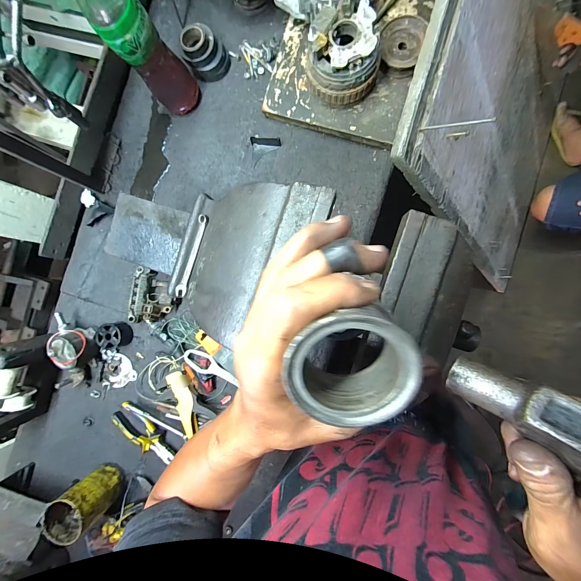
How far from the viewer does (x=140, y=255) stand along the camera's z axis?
440 millimetres

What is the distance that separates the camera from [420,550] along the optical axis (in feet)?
0.706

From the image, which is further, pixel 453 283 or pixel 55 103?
pixel 55 103

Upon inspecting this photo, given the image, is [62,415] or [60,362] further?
[62,415]

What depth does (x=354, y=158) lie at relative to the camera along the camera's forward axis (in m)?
0.565

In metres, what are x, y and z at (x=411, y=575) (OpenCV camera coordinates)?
(0.082, 0.194, 0.196)

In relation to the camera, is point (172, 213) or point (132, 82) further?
point (132, 82)

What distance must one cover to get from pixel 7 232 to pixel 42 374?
304 mm

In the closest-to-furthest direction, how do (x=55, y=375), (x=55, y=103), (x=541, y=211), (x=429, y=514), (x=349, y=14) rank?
1. (x=429, y=514)
2. (x=55, y=103)
3. (x=349, y=14)
4. (x=55, y=375)
5. (x=541, y=211)

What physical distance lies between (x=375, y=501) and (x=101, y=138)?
0.783m

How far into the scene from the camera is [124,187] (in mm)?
617

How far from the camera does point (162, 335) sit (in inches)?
22.64

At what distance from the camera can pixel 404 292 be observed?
0.277 meters

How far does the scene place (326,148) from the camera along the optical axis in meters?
0.572

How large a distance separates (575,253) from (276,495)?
1713 mm

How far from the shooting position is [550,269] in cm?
136.2

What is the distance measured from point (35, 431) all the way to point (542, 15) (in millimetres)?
1594

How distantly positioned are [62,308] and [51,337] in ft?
0.262

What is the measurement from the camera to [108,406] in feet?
1.996

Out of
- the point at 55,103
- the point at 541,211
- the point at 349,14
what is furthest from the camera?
the point at 541,211

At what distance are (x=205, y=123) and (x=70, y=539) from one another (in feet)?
2.700

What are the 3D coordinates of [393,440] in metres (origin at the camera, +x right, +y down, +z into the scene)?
(0.124, 0.180, 0.346)

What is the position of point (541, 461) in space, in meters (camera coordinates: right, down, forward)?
(0.138, 0.094, 0.158)
